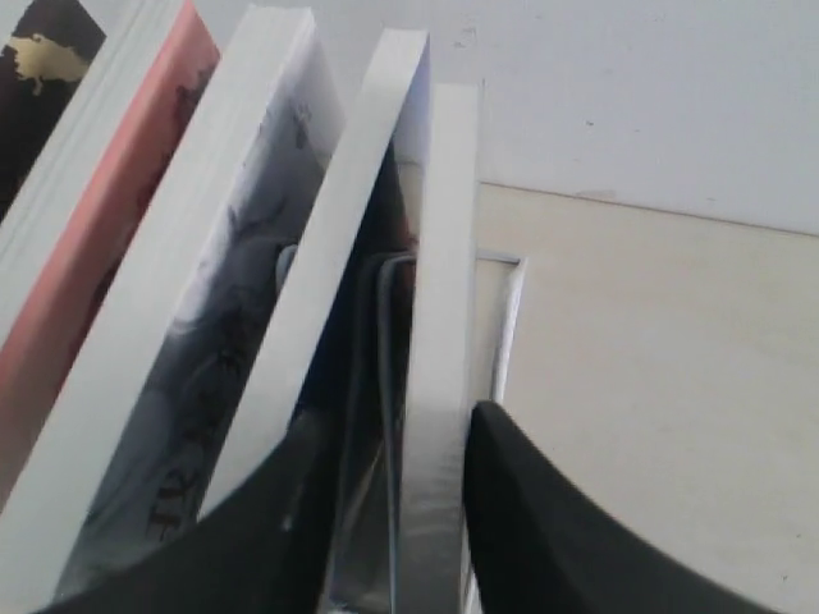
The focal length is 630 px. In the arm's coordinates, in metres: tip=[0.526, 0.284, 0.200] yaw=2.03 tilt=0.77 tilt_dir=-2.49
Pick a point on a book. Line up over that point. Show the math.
Book: pixel (53, 45)
Where the gripper would land: (404, 448)
Offset right in the picture ≈ -0.111 m
Offset up in the picture ≈ 0.123 m
Picture right, in the arm's axes = (cos(yaw), sin(yaw)) = (cos(2.03), sin(2.03)) = (-0.443, 0.896)
Picture up, in the arm's axes = (-sin(yaw), cos(yaw)) = (-0.896, -0.443)
Move = offset right × picture right + offset up × picture up = -0.111 × (-0.443, 0.896) + 0.123 × (-0.896, -0.443) = (-0.061, -0.154) m
Target = tip + move = (0.526, 0.284) + (-0.061, -0.154) = (0.465, 0.130) m
Distance to move = √((-0.061)² + (-0.154)²) = 0.166 m
Already lined up (within 0.02 m)? 0.166 ≥ 0.02, so no
